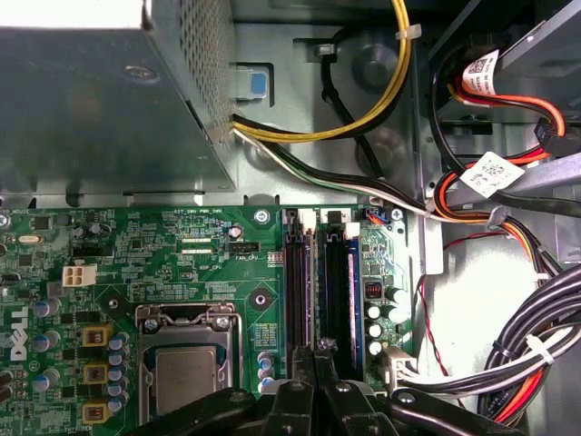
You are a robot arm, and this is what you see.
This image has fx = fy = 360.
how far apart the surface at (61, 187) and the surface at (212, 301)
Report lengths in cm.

9.3

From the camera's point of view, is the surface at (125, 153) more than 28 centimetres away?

No.

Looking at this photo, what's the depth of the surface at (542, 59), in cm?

13.6

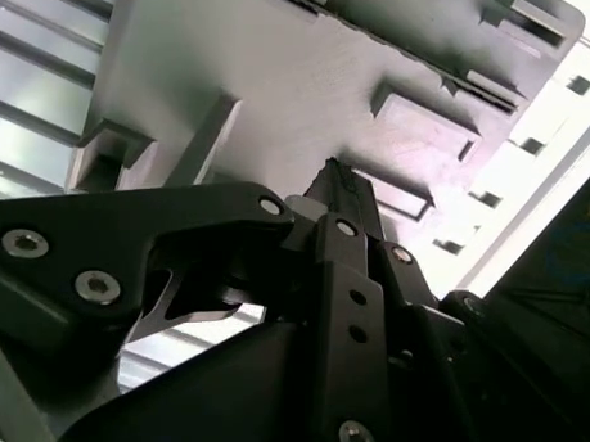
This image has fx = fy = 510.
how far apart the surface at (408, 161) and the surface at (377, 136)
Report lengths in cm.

2.4

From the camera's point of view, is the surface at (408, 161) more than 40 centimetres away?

No.

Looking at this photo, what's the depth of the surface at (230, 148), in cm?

29.2

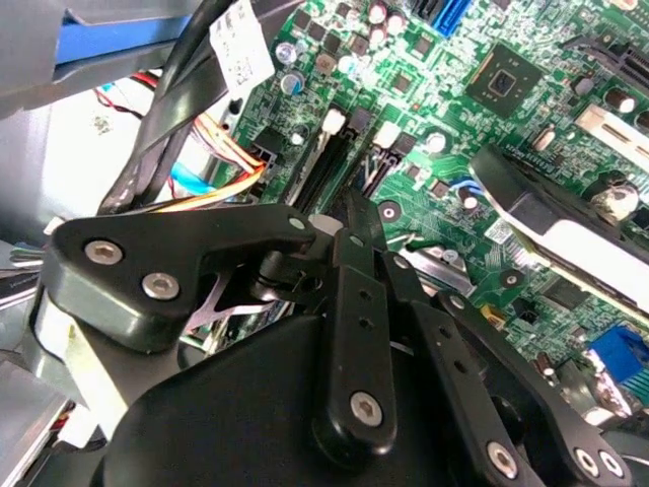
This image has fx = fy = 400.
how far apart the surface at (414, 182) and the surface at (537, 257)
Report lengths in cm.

7.8

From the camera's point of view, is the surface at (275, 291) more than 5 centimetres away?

Yes.

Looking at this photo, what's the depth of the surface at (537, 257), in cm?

11.6

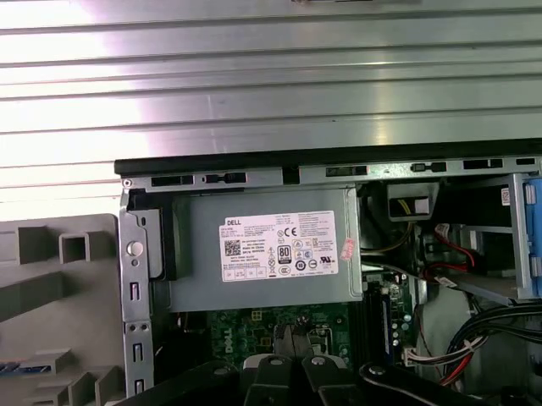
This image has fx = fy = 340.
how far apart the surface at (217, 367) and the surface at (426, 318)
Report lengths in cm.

34.5

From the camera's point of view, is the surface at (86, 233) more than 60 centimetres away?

No.

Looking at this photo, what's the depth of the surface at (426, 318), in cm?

38.0

